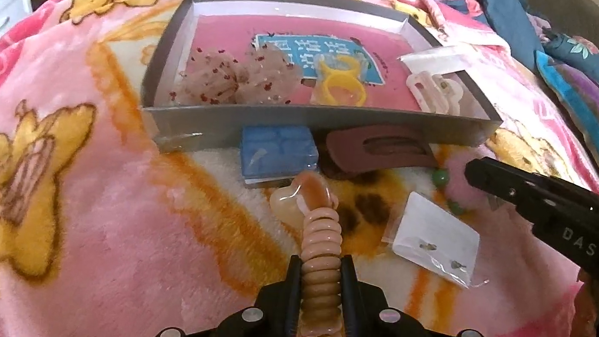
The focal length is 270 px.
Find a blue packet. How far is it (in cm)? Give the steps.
Location: (277, 157)
Endpoints: (240, 157), (317, 155)
Apparent size = sqrt((317 - 240)^2 + (157 - 155)^2) = 77 px
Physical size: about 4.3 cm
Distance = focal length * physical size / apparent size = 270 * 4.3 / 77 = 15.1 cm
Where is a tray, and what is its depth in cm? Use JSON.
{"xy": [320, 123], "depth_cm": 16.1}
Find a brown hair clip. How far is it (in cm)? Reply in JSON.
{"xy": [378, 150], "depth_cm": 16.8}
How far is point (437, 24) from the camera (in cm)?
38.8
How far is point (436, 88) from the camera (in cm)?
20.7
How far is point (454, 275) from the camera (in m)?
0.145
